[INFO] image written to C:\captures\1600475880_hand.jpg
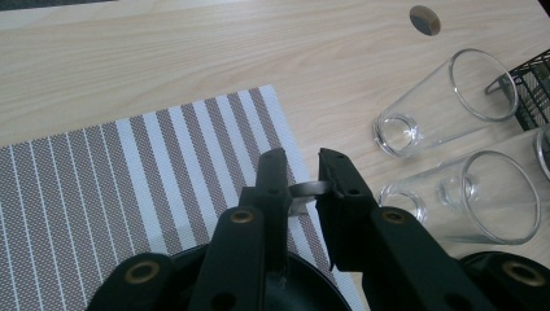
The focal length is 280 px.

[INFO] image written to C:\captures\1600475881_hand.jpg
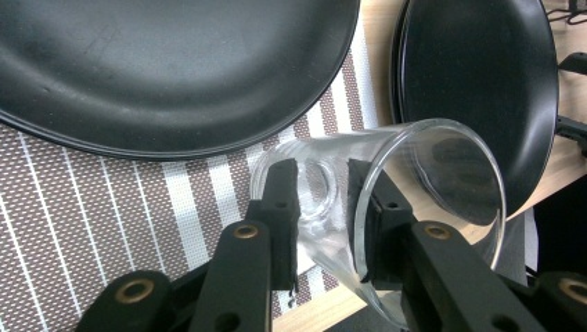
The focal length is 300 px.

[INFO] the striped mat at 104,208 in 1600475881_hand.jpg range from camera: 0.14 m
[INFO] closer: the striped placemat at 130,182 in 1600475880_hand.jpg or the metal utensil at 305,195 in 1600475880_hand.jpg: the metal utensil
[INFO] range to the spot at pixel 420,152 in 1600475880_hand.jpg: 0.29 m
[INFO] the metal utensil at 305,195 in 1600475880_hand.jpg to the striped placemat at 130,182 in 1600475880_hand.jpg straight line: 0.19 m
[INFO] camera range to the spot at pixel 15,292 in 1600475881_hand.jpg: 0.13 m
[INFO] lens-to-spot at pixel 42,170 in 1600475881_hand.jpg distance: 0.13 m
